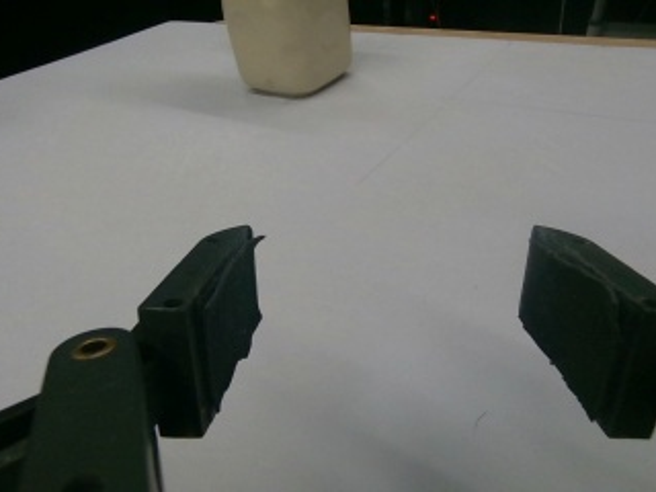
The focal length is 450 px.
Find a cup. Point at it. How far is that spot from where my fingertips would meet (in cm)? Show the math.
Where the fingertips would meet: pixel (388, 280), depth ≈ 11.2 cm
Cup: pixel (288, 39), depth ≈ 32.4 cm
Ahead = object depth − fingertip depth = 32.4 − 11.2 = 21.2 cm
Right of the fingertips ≈ -5.6 cm
Down from the fingertips ≈ -16.0 cm
Total distance = √(ahead² + right² + down²) = √(21.2² + (-5.6)² + (-16.0)²) = 27.1 cm
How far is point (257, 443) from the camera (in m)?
0.137
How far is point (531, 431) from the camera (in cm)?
13.1
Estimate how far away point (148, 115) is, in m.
0.365
